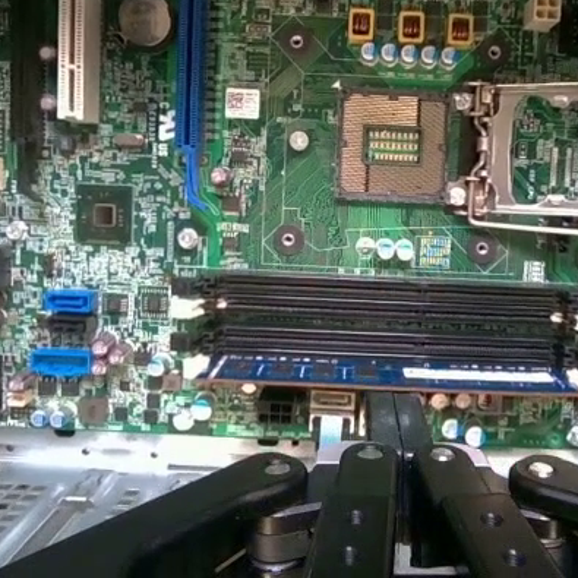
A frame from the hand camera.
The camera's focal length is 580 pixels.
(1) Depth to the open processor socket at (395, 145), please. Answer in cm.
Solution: 22.2 cm.
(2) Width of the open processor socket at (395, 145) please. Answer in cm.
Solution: 4.0 cm.
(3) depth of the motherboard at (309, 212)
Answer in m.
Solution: 0.225 m.
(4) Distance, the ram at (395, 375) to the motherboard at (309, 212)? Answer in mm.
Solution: 69 mm.
